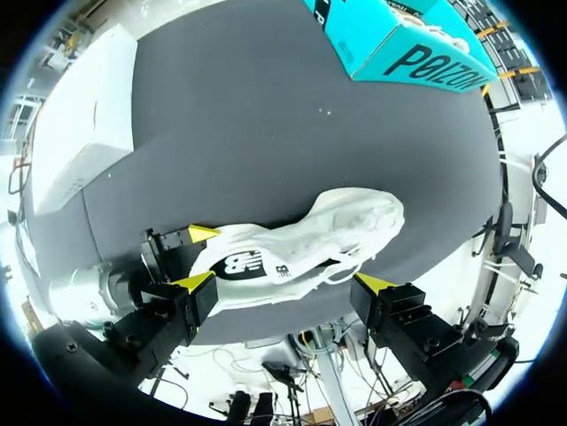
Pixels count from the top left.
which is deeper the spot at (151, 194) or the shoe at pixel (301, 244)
the spot at (151, 194)
